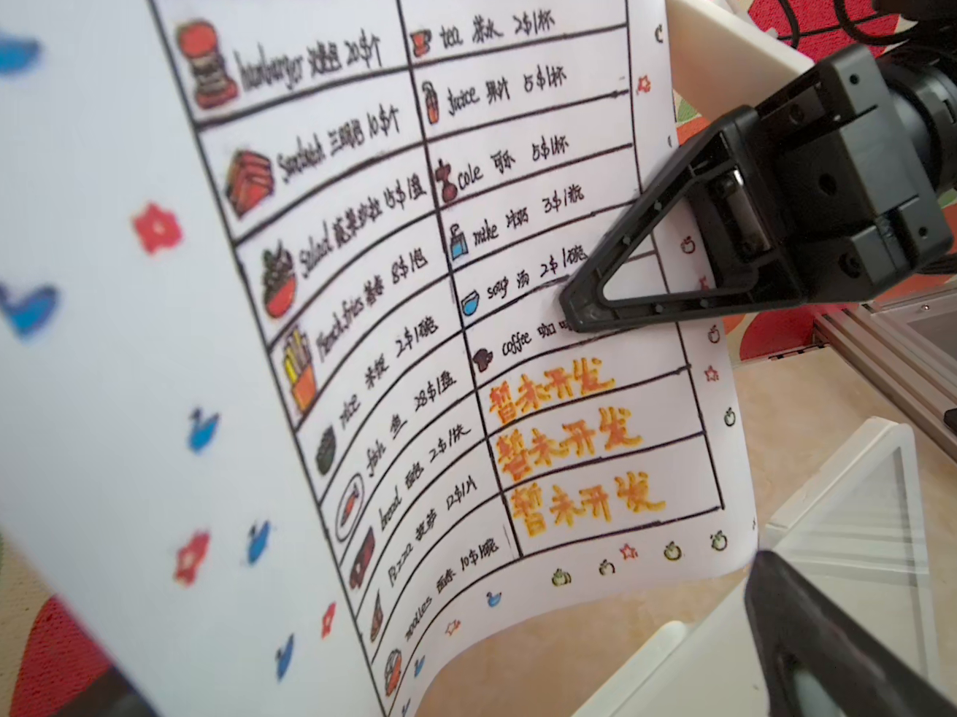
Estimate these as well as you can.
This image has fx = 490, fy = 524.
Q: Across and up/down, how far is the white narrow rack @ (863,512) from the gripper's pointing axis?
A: right: 6.3 inches, then down: 3.7 inches
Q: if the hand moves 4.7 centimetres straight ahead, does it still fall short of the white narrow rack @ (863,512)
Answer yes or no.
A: yes
